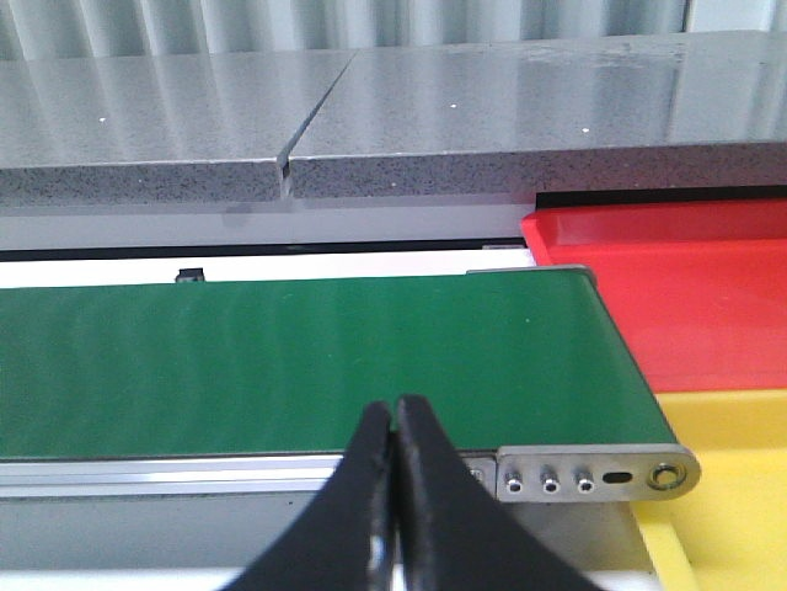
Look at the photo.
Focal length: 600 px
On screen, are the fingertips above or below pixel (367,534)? above
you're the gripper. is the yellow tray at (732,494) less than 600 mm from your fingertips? yes
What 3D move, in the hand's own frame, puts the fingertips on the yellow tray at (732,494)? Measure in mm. right: 168, down: 138 and forward: 154
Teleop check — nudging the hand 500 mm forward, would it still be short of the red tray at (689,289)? no
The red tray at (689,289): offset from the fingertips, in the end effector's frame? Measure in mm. right: 231, down: 104 and forward: 352
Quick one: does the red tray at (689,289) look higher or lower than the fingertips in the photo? higher
